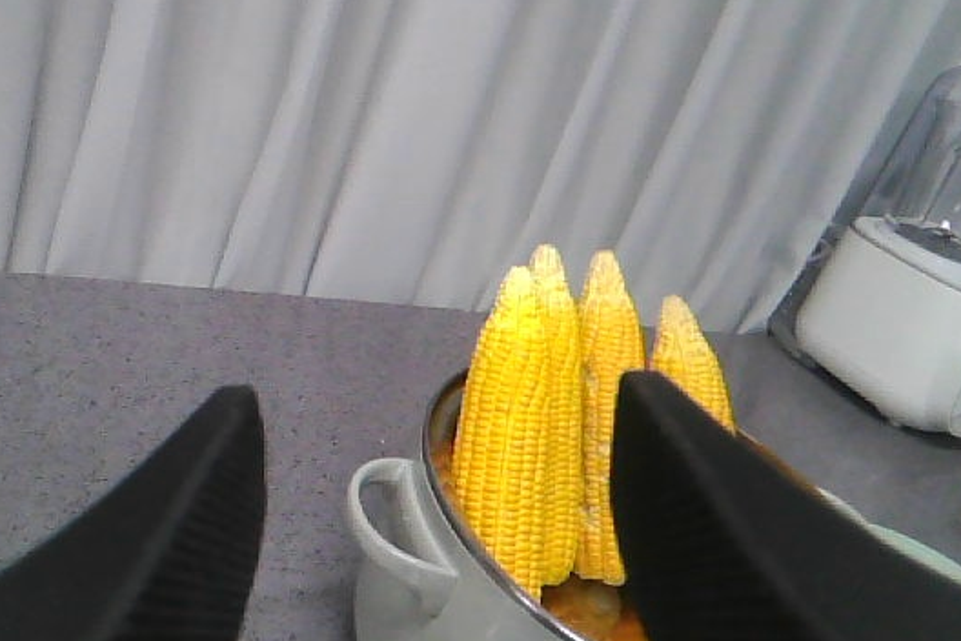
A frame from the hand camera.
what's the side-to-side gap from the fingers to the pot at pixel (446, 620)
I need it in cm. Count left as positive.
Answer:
-0.9
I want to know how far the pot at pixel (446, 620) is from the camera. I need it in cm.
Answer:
37.8
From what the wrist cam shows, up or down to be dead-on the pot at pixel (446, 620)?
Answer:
down
